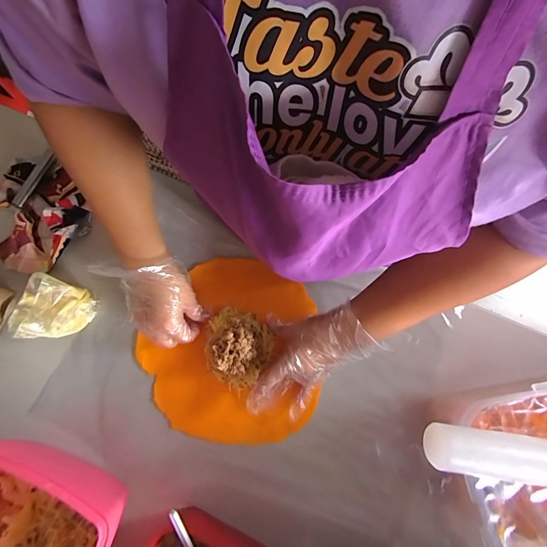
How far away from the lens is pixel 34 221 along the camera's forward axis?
467 millimetres

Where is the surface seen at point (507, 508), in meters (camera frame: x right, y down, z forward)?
(0.229, 0.229, 0.296)

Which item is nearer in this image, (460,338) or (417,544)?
(417,544)

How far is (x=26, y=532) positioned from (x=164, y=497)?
14.2 centimetres

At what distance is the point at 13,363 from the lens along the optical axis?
1.388 feet

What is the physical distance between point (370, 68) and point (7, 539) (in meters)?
0.540

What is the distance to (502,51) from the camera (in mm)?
123

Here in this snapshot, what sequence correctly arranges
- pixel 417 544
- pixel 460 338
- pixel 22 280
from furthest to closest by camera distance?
pixel 460 338
pixel 22 280
pixel 417 544

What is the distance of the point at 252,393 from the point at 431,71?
0.362 meters

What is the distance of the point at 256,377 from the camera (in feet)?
1.354

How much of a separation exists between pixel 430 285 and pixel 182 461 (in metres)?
0.380

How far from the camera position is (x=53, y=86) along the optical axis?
26.4 centimetres

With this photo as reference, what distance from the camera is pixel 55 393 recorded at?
425 mm

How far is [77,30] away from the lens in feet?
0.576

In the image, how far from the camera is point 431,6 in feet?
0.376

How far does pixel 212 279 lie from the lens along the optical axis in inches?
18.52

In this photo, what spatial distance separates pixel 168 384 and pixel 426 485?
327mm

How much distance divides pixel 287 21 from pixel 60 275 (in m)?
0.473

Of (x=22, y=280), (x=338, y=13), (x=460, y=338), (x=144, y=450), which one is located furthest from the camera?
(x=460, y=338)

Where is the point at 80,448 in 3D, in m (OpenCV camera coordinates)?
(-0.258, 0.233, 0.404)

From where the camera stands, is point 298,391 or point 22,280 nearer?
point 298,391

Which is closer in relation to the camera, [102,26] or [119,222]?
[102,26]

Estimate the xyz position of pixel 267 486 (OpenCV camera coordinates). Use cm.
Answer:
(-0.8, 27.9, 39.8)
